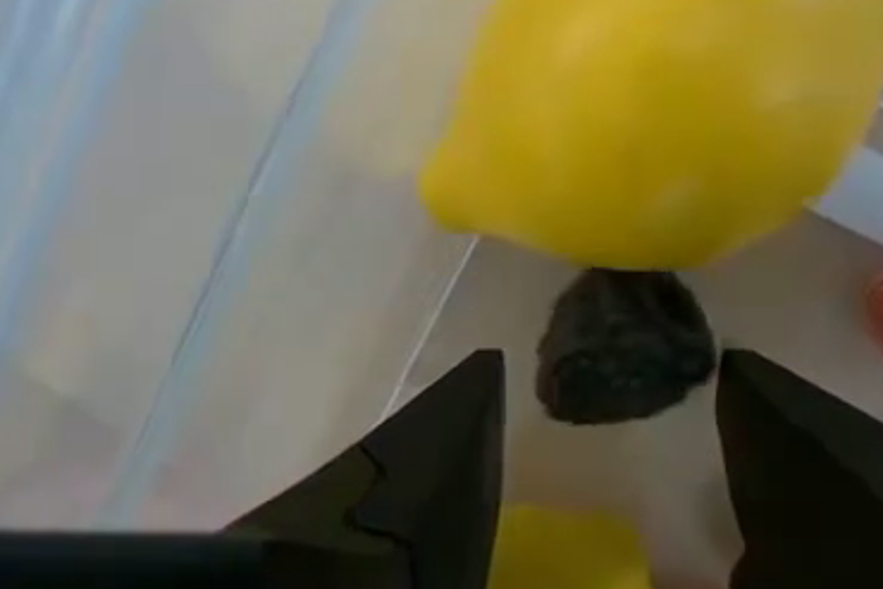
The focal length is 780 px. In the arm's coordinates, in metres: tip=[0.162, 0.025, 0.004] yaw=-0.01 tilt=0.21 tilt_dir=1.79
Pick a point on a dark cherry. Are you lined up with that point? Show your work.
Dark cherry: at (624, 344)
Going straight down, the gripper lands at: (594, 385)
Offset right in the picture ≈ 0.004 m
Offset up in the picture ≈ 0.009 m
Picture right, in the arm's axes = (cos(yaw), sin(yaw)) = (cos(-0.01), sin(-0.01)) = (1.000, -0.010)
Picture up, in the arm's axes = (-sin(yaw), cos(yaw)) = (0.010, 1.000)
Move = offset right · picture right + offset up · picture up = 0.004 · (1.000, -0.010) + 0.009 · (0.010, 1.000) = (0.004, 0.009) m
New position = tip + move = (0.162, 0.025) + (0.004, 0.009) = (0.166, 0.034) m
Length of the move = √(0.004² + 0.009²) = 0.010 m
Lined up (within 0.02 m)? 0.010 < 0.02, so yes
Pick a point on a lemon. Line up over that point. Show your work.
Lemon: at (678, 72)
Going straight down, the gripper lands at: (594, 385)
Offset right in the picture ≈ 0.008 m
Offset up in the picture ≈ 0.042 m
Picture right, in the arm's axes = (cos(yaw), sin(yaw)) = (cos(-0.01), sin(-0.01)) = (1.000, -0.010)
Picture up, in the arm's axes = (-sin(yaw), cos(yaw)) = (0.010, 1.000)
Move = offset right · picture right + offset up · picture up = 0.008 · (1.000, -0.010) + 0.042 · (0.010, 1.000) = (0.008, 0.042) m
New position = tip + move = (0.162, 0.025) + (0.008, 0.042) = (0.170, 0.067) m
Length of the move = √(0.008² + 0.042²) = 0.043 m
Lined up already (within 0.02 m)? 0.043 ≥ 0.02, so no
